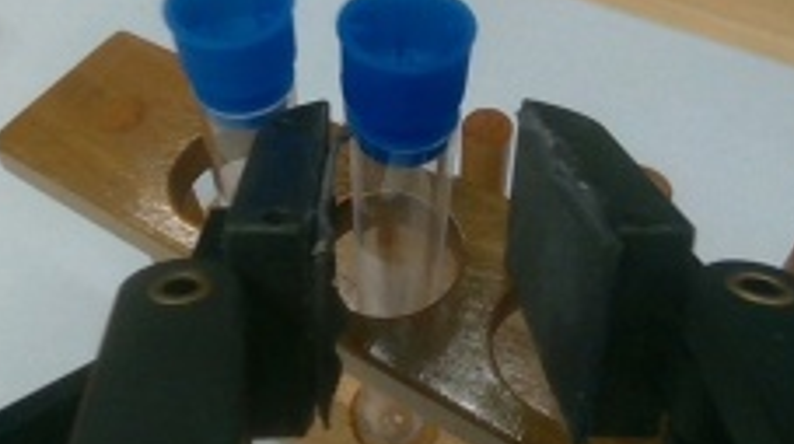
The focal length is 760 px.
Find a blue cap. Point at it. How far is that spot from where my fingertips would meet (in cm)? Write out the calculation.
Where the fingertips would meet: at (408, 172), depth ≈ 11.2 cm
Blue cap: at (407, 26), depth ≈ 9.1 cm
Ahead = object depth − fingertip depth = 9.1 − 11.2 = -2.1 cm
Right of the fingertips ≈ -0.2 cm
Down from the fingertips ≈ -1.9 cm
Total distance = √(ahead² + right² + down²) = √((-2.1)² + (-0.2)² + (-1.9)²) = 2.8 cm
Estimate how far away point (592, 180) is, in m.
0.08
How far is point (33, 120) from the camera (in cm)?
14.1
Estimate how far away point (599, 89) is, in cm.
24.7
